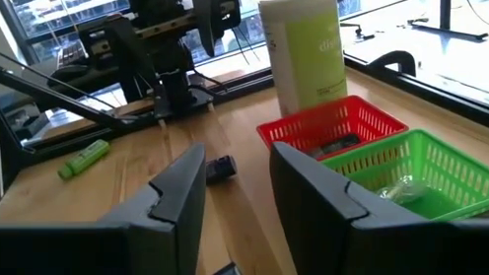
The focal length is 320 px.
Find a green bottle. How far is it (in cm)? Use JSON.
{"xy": [98, 149], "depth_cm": 59.8}
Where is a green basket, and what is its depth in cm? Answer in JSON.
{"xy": [469, 190], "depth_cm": 29.4}
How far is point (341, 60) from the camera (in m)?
0.453
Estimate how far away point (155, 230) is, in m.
0.046
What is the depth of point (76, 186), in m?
0.535
